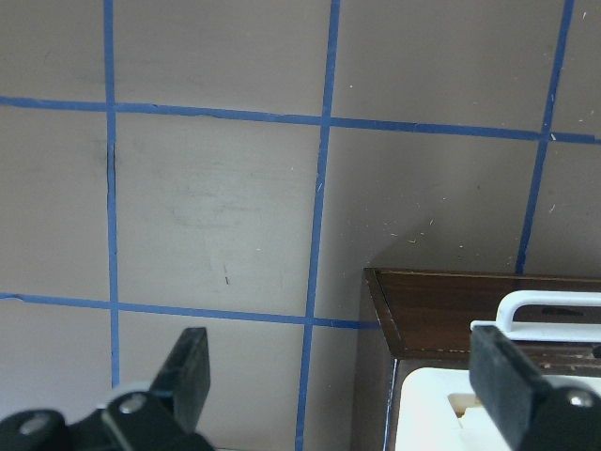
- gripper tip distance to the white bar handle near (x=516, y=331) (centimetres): 25.1
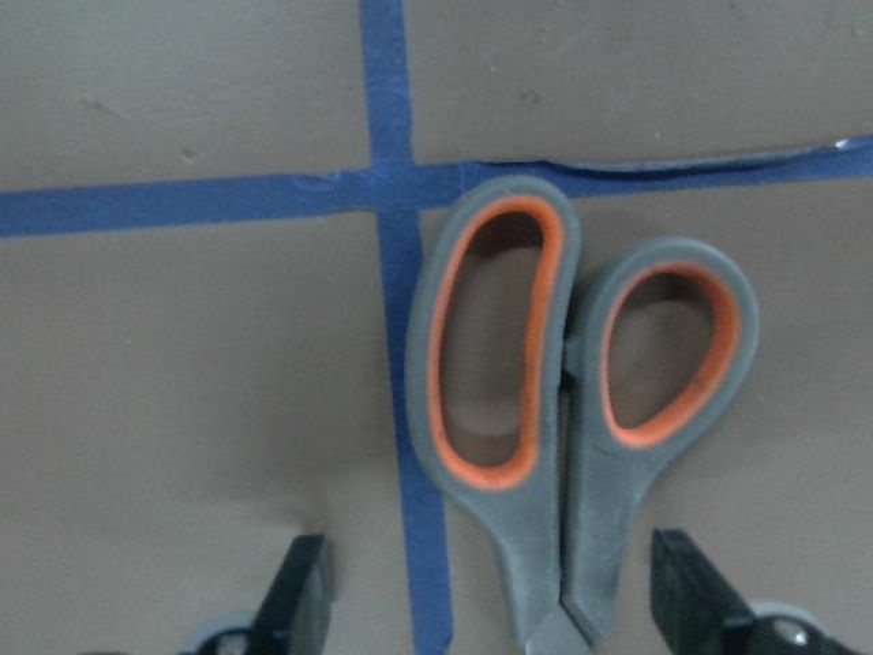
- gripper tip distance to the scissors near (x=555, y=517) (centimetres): 3.0
